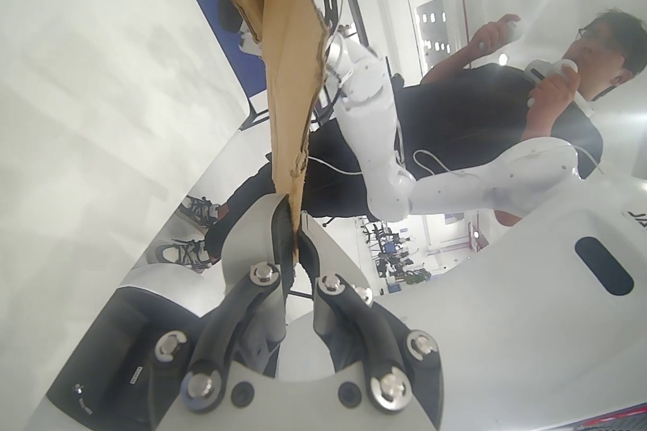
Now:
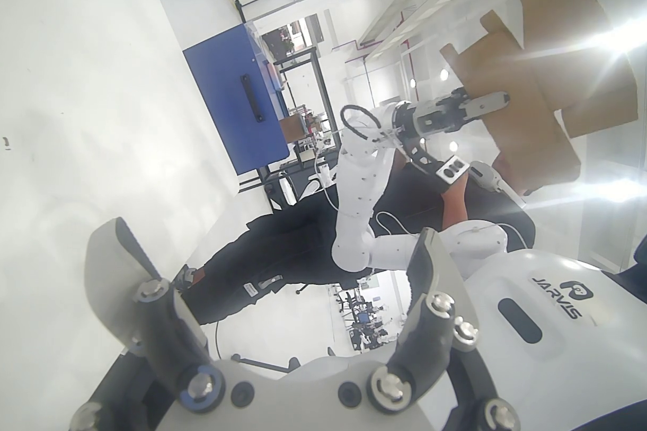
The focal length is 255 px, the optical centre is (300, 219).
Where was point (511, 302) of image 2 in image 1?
[594, 242]
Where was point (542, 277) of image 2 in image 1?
[641, 211]
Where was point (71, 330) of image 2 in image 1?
[28, 287]
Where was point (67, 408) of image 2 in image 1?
[37, 377]
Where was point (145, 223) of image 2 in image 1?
[123, 151]
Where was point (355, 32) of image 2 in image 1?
out of view
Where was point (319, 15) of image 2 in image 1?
out of view
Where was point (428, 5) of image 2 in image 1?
out of view
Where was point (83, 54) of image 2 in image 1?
out of view
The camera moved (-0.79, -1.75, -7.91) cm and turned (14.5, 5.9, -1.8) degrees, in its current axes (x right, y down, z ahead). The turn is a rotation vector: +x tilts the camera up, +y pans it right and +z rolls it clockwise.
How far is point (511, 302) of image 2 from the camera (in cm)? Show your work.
In image 1: (594, 242)
Lens distortion: too large to triangulate
Estimated depth ≈ 33.8 cm
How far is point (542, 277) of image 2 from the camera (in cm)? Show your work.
In image 1: (641, 211)
Lens distortion: too large to triangulate
Estimated depth ≈ 33.1 cm
